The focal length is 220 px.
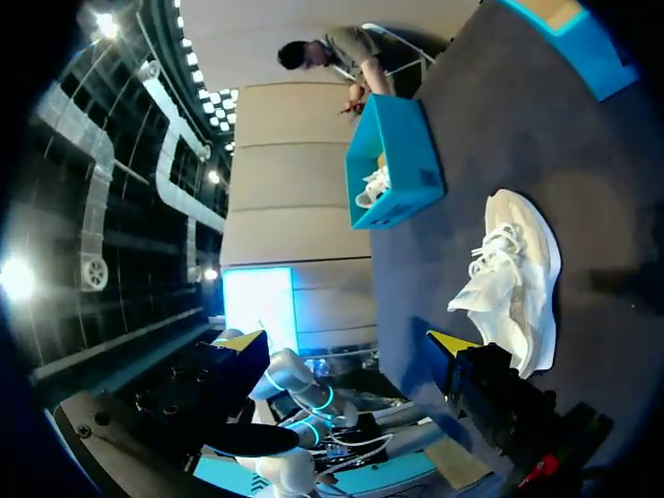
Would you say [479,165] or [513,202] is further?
[479,165]

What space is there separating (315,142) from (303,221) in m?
0.993

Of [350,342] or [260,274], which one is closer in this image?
[260,274]

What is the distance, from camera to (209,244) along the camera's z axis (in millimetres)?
5642

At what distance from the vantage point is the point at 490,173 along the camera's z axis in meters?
0.314

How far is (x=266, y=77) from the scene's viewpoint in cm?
169.9

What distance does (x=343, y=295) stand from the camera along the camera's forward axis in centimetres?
210.6

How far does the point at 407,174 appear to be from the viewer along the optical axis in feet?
1.440

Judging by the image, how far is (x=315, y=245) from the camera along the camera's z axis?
6.881 ft

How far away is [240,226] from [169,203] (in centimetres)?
392.4

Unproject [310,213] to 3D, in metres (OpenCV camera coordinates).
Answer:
(-0.380, -0.438, 2.236)

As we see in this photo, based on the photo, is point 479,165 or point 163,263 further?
point 163,263

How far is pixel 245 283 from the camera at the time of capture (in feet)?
5.796

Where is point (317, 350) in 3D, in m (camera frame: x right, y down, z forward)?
(-0.302, 0.989, 2.109)

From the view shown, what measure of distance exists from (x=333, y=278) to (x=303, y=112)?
6.410 ft

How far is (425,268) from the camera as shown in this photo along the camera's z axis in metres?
0.571

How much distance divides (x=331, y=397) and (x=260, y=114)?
108.29 inches

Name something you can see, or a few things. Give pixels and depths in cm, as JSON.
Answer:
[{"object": "shoe", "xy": [514, 275], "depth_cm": 20.2}]
